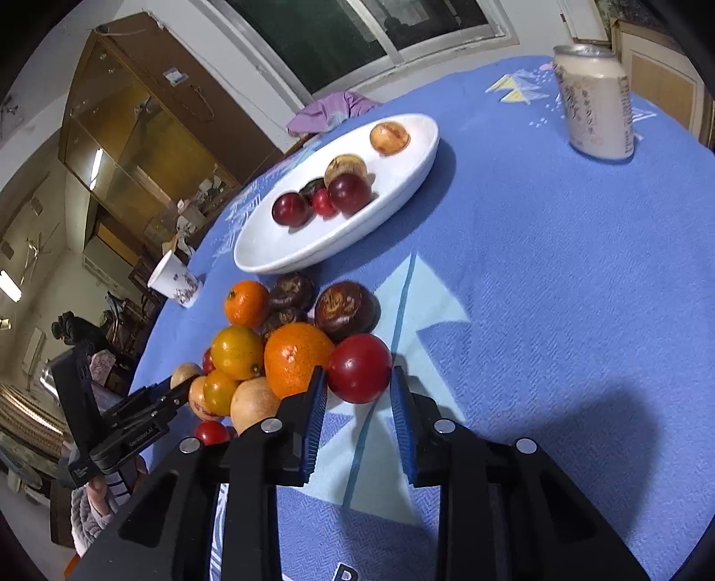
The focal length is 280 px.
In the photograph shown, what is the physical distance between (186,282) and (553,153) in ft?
1.659

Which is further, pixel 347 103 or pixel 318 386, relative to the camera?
pixel 347 103

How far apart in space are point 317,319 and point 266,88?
148.4 cm

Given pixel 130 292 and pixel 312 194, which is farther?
pixel 130 292

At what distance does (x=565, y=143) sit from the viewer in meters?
0.159

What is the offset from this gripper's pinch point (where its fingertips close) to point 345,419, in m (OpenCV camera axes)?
(-0.009, 0.027, 0.014)

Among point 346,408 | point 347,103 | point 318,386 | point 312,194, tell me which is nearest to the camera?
point 318,386

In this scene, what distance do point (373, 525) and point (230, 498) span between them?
0.088 metres

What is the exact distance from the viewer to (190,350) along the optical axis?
30.9cm

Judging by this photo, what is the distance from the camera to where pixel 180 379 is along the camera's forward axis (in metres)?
0.221

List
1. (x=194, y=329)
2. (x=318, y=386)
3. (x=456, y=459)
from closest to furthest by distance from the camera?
(x=456, y=459)
(x=318, y=386)
(x=194, y=329)

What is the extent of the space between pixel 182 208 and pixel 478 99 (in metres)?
1.396

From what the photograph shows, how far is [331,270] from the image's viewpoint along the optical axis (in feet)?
0.737

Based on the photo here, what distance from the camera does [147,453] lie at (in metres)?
0.246

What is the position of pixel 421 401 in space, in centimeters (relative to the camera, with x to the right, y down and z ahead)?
(2.2, 3.4, 9.2)

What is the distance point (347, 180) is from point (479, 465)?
218 millimetres

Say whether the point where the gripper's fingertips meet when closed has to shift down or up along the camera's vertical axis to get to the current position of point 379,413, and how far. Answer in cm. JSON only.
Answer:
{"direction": "down", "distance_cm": 2.0}

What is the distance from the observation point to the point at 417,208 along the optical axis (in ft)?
0.692

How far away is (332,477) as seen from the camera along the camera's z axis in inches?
4.92

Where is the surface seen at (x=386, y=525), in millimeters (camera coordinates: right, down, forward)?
(12, 102, 97)

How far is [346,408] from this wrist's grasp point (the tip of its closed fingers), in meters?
0.030

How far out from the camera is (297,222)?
0.902ft

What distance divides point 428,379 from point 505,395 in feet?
0.130

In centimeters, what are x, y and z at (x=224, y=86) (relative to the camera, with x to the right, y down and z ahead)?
(-72.3, -117.3, 98.9)

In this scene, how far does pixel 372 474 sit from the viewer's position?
0.116 meters

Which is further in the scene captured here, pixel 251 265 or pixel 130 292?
pixel 130 292

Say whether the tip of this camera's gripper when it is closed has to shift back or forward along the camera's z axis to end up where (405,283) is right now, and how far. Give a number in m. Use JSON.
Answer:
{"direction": "forward", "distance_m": 0.045}
